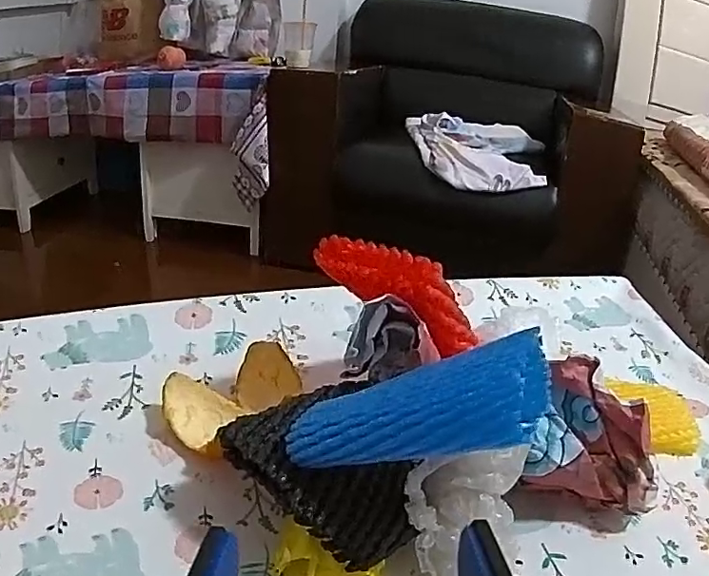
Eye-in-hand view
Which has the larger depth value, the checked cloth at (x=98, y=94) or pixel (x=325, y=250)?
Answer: checked cloth at (x=98, y=94)
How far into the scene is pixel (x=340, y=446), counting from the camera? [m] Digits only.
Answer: 0.19
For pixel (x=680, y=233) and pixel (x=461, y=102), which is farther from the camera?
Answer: pixel (x=461, y=102)
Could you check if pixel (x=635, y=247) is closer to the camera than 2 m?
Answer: yes
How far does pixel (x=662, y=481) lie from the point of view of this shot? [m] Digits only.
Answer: 0.27
